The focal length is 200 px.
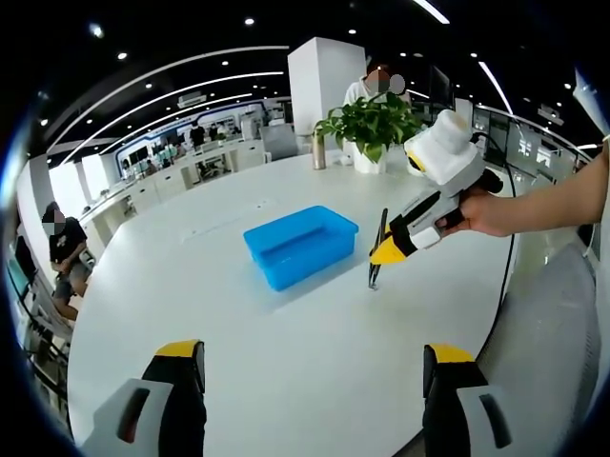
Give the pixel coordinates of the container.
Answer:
(301, 246)

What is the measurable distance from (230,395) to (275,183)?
0.691 metres

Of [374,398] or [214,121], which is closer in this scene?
[374,398]

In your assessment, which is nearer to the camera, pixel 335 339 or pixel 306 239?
pixel 335 339

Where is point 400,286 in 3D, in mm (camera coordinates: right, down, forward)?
(131, 61, 286)

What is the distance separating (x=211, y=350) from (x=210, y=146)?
4.130m

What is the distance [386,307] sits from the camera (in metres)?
0.258

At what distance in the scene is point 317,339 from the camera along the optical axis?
232 millimetres

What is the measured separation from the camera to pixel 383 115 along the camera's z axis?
0.542 metres

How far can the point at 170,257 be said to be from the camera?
0.401 meters

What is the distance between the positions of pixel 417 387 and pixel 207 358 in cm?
26.1

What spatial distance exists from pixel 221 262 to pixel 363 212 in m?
0.344

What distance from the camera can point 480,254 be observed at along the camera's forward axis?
31.5 centimetres

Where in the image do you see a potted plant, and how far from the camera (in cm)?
(373, 129), 52.3 cm

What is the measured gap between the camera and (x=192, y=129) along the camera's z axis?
360.2 cm

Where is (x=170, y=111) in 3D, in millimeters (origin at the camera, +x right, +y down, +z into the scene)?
(-3573, -3321, 3128)

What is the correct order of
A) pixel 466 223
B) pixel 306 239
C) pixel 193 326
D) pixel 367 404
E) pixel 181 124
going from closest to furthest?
pixel 367 404
pixel 466 223
pixel 193 326
pixel 306 239
pixel 181 124

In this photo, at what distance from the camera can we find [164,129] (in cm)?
333.6

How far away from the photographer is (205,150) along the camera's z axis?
3101 mm
